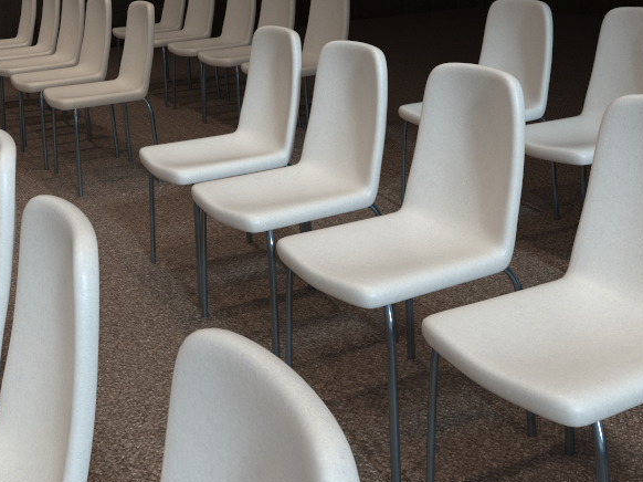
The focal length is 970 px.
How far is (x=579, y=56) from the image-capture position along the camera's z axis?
799cm

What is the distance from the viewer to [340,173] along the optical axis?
123 inches

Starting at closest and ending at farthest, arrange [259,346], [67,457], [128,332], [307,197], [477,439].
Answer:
[259,346]
[67,457]
[477,439]
[307,197]
[128,332]

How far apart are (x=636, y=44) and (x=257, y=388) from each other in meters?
3.07

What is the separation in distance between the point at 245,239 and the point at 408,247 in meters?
1.56

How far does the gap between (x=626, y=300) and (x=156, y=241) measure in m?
2.31

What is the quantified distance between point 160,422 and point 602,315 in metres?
1.20

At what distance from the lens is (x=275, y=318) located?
2.85 m

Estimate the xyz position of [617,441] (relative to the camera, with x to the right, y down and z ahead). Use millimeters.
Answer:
(717, 475, 2548)

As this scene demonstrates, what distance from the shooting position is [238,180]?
3135mm

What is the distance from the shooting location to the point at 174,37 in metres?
6.88

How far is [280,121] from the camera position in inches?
140

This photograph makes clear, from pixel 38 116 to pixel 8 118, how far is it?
20 centimetres

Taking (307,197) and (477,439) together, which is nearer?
(477,439)

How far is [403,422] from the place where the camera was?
104 inches

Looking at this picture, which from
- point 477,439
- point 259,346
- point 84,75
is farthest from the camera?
point 84,75

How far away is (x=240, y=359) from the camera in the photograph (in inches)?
39.2

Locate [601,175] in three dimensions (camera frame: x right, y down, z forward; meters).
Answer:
(0.62, -0.15, 2.20)

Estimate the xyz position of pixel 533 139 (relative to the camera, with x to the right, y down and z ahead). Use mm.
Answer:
(761, -366, 3536)

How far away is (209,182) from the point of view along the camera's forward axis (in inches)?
122

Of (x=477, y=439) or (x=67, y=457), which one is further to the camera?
(x=477, y=439)

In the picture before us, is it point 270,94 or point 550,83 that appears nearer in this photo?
point 270,94

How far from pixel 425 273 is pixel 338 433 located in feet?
4.89
